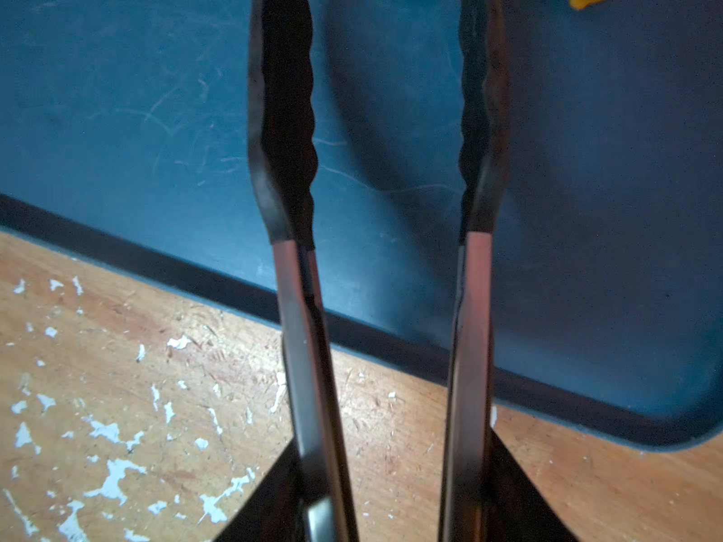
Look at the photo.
**Which way must you shift to be aligned with the blue tray located at (671, 206): left or right?**
Right, that's it.

**In the image, to point at the blue tray located at (671, 206), up or down for the end effector?**
Up.

**Along the gripper's axis, how far is the blue tray located at (671, 206) ahead of the jaws?**
6 centimeters from the fingertips.

